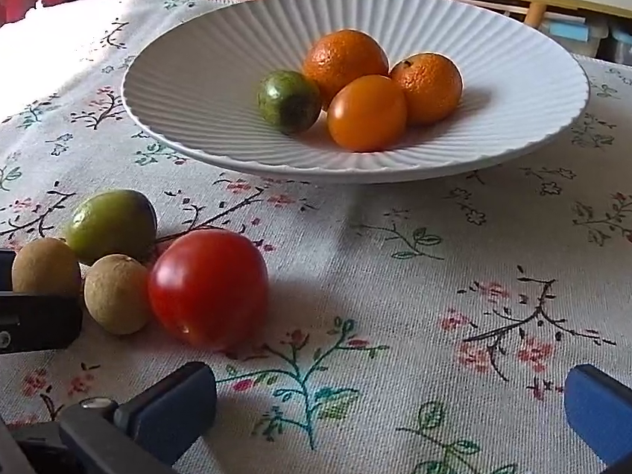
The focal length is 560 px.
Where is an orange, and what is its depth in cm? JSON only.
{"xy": [367, 113], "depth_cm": 22.6}
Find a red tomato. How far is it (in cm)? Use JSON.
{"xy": [209, 292], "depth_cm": 14.8}
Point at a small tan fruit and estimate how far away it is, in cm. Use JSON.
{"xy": [115, 285], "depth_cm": 15.3}
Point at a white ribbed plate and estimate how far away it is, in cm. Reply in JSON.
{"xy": [193, 83], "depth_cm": 24.5}
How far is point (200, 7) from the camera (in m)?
0.384
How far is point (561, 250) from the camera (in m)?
0.207
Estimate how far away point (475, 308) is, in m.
0.177
